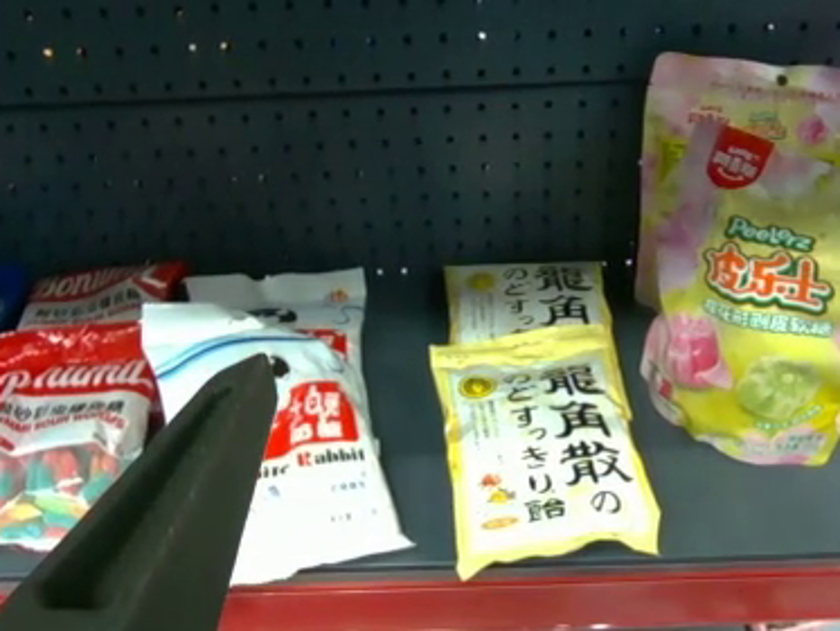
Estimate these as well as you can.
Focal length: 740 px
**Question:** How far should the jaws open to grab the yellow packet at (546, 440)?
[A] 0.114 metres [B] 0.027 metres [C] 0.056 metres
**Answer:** [A] 0.114 metres

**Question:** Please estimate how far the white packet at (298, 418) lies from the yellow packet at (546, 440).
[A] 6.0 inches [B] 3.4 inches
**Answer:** [A] 6.0 inches

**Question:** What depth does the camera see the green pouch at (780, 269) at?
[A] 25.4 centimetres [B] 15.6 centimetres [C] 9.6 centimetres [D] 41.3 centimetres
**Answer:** [D] 41.3 centimetres

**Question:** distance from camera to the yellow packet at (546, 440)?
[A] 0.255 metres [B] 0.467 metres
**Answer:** [B] 0.467 metres

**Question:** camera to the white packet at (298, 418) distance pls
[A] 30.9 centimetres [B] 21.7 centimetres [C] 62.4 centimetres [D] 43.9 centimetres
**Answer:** [D] 43.9 centimetres

